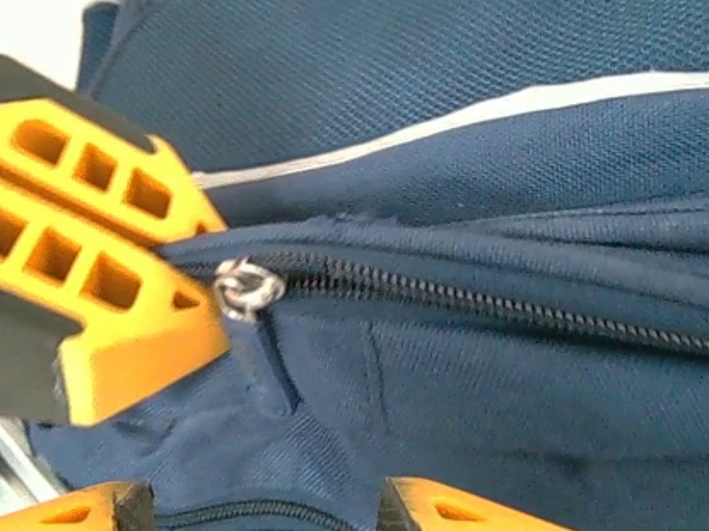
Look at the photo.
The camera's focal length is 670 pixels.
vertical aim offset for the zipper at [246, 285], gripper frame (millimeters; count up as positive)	17
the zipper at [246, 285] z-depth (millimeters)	122
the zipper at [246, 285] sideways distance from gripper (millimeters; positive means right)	-5
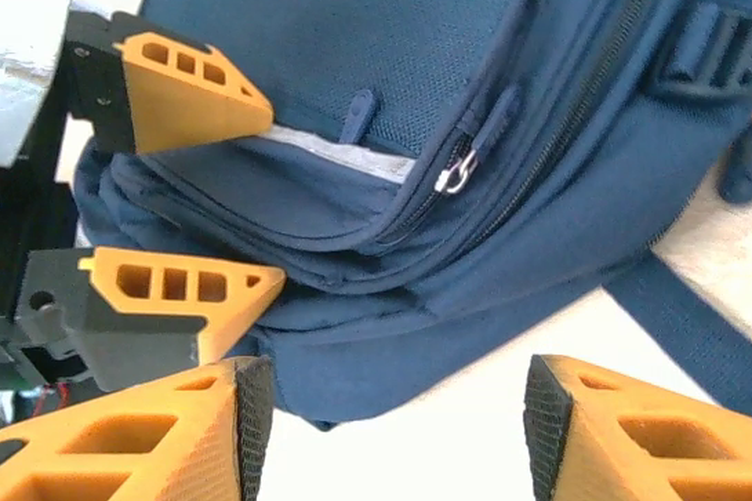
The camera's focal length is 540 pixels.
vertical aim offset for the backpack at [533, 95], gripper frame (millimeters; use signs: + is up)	24
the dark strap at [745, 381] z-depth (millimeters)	179
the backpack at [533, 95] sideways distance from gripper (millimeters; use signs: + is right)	41
